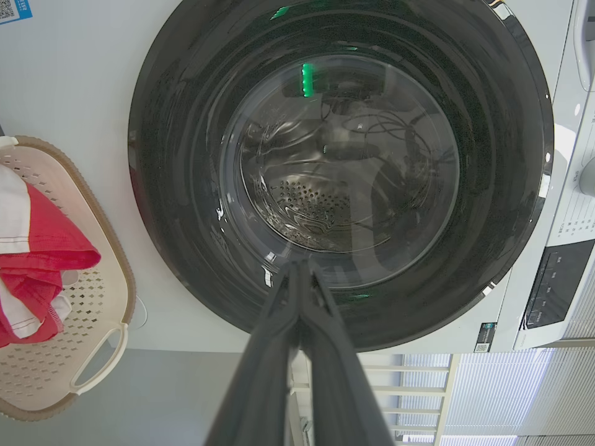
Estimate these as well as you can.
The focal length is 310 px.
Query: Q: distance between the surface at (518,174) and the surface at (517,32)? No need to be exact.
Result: approx. 13 cm
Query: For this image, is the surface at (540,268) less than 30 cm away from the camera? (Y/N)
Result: N
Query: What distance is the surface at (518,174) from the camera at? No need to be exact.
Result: approx. 30 cm
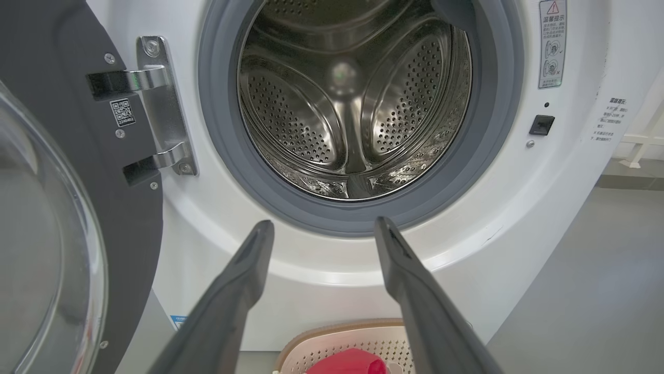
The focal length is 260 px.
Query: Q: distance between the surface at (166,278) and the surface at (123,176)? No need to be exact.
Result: approx. 20 cm
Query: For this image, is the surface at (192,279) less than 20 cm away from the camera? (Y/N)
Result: N
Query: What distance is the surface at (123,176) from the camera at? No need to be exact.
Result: approx. 20 cm
